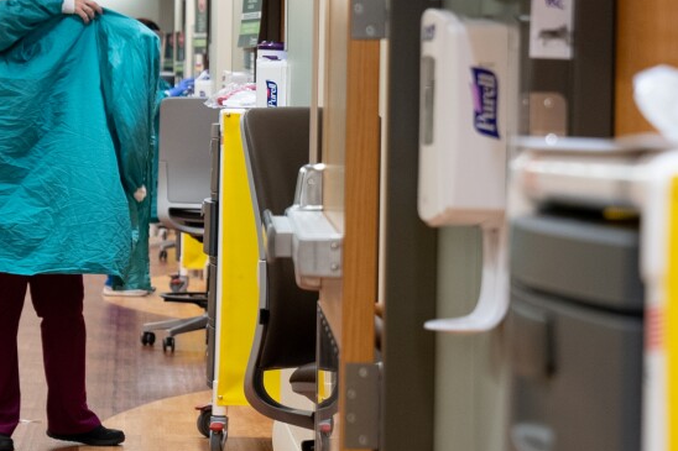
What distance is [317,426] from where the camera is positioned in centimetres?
261

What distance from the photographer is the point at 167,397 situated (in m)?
6.39

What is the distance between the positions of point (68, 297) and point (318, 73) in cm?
264

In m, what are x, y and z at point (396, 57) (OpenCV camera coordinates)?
(0.08, -0.22, 2.06)

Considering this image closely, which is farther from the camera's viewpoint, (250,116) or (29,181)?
(29,181)

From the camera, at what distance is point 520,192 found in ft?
3.58

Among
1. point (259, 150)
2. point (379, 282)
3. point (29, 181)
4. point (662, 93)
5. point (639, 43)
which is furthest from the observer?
point (29, 181)

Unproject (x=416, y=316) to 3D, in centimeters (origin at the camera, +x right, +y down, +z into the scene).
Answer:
(10, 12, 212)

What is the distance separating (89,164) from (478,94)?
348 cm

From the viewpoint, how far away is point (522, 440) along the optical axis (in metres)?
1.03

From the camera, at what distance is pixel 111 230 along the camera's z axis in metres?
5.23

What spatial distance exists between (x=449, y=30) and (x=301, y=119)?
6.47 ft

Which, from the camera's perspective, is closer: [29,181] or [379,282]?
[379,282]

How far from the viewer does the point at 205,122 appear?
24.2ft

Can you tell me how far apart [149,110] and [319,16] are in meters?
2.57

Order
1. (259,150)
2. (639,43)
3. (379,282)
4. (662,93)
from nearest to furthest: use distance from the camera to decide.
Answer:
(662,93) < (639,43) < (379,282) < (259,150)

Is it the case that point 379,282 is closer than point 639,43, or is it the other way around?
point 639,43

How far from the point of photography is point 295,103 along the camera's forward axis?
4560 mm

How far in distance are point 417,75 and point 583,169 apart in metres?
1.09

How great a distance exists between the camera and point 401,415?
2.12 metres

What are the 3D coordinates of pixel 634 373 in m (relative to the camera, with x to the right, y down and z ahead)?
(0.17, 0.09, 0.92)

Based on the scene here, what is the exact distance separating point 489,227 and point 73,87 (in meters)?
3.52

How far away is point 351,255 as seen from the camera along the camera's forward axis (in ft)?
6.97
